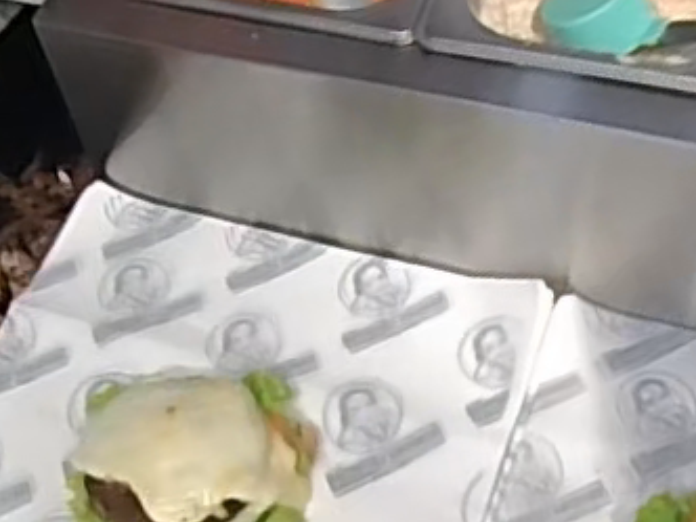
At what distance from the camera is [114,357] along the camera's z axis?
0.671m

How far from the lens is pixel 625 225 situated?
678 millimetres

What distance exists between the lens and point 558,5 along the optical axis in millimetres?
614

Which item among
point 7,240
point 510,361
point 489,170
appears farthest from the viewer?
point 7,240

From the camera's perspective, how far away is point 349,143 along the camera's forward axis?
749mm

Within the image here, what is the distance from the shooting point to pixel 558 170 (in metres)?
0.700

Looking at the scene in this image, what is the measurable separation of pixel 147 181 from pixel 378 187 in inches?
5.89

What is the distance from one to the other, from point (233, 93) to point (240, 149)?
51mm

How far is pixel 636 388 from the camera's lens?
617mm

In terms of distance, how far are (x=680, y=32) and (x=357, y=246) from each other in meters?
0.224

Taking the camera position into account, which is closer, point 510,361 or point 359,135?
point 510,361

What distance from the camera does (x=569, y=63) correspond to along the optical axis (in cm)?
56.5

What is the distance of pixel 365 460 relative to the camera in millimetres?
611

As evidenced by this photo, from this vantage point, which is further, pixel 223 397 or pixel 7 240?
pixel 7 240

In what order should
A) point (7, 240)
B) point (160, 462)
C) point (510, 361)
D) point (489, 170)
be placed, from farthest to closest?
1. point (7, 240)
2. point (489, 170)
3. point (510, 361)
4. point (160, 462)

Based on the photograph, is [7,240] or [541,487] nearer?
[541,487]

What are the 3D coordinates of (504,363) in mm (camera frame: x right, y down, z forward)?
(84, 55, 633)

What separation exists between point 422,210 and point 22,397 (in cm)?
25.0

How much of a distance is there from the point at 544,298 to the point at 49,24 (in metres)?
0.319

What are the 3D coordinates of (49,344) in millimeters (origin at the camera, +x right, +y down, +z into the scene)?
(-169, 47, 681)

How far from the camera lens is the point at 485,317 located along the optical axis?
653mm

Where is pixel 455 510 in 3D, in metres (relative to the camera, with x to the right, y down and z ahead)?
(0.053, 0.123, 0.585)

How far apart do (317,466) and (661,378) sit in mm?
186
